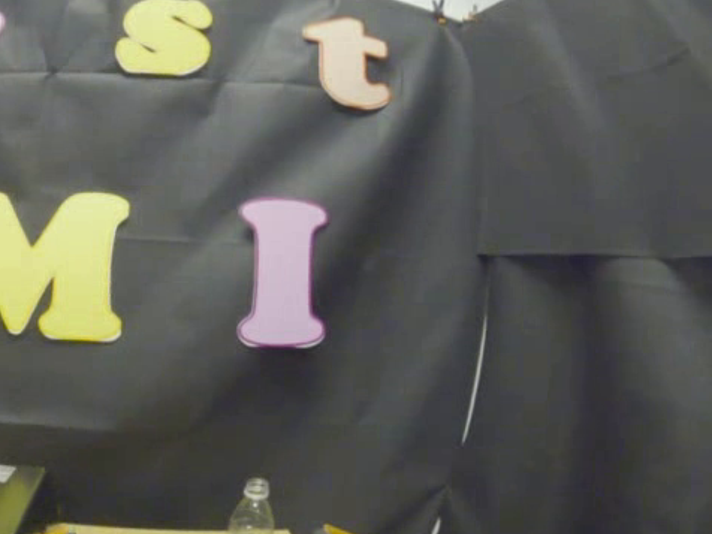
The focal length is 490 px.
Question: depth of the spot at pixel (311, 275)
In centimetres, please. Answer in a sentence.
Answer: Measured from the camera, the spot at pixel (311, 275) is 87.4 centimeters away.

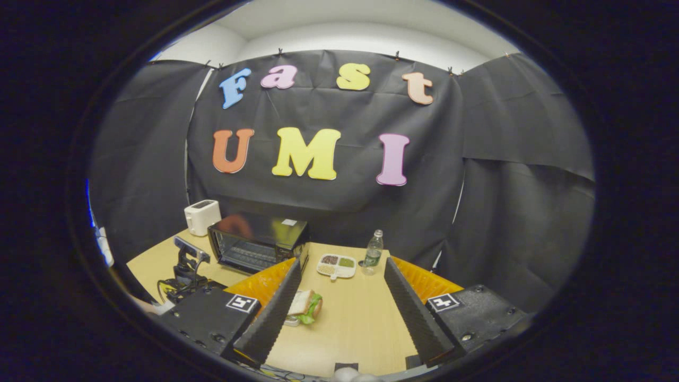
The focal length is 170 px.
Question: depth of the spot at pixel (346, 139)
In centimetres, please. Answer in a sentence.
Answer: Measured from the camera, the spot at pixel (346, 139) is 82.4 centimeters away.

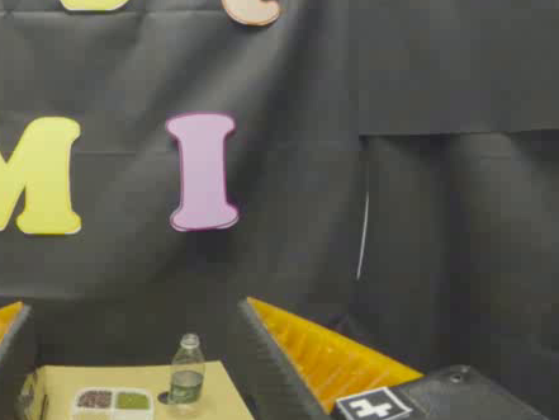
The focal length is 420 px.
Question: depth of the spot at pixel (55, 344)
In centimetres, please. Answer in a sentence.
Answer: Measured from the camera, the spot at pixel (55, 344) is 83.1 centimeters away.

